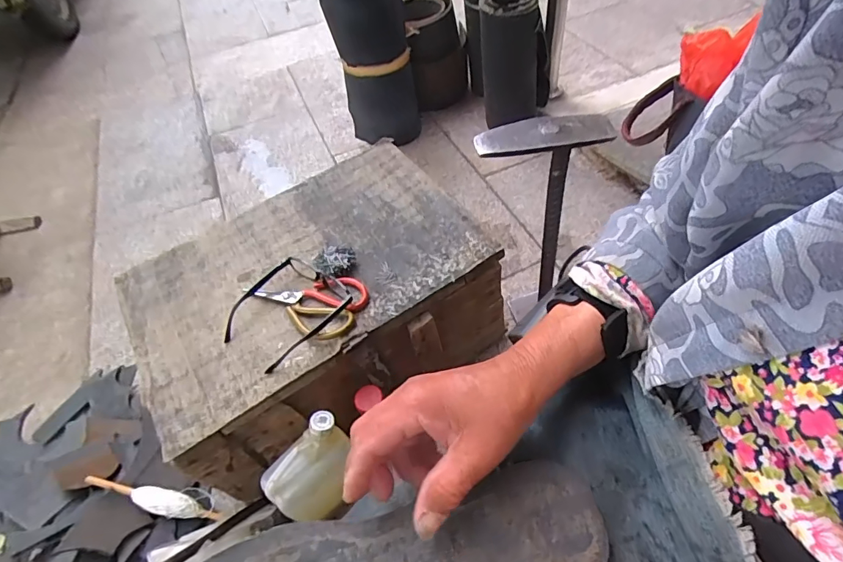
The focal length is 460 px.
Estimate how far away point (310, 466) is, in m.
0.57
